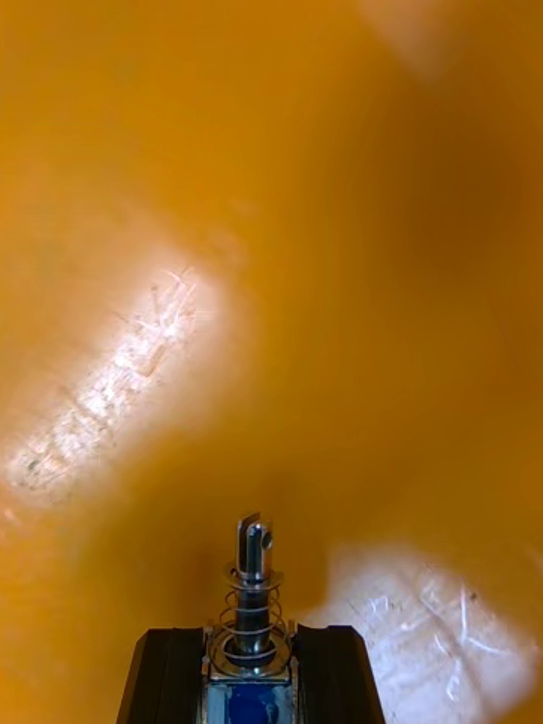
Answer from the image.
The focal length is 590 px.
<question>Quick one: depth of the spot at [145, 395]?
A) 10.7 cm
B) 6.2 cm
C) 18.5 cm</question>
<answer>A) 10.7 cm</answer>
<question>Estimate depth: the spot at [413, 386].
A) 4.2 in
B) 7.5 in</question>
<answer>A) 4.2 in</answer>
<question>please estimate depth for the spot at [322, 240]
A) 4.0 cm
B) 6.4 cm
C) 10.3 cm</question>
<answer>C) 10.3 cm</answer>
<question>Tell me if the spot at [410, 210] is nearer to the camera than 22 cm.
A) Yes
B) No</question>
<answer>A) Yes</answer>
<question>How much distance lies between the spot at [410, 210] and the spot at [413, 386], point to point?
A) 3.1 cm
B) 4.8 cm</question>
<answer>A) 3.1 cm</answer>
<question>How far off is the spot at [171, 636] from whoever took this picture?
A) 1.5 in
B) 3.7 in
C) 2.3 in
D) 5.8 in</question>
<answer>B) 3.7 in</answer>
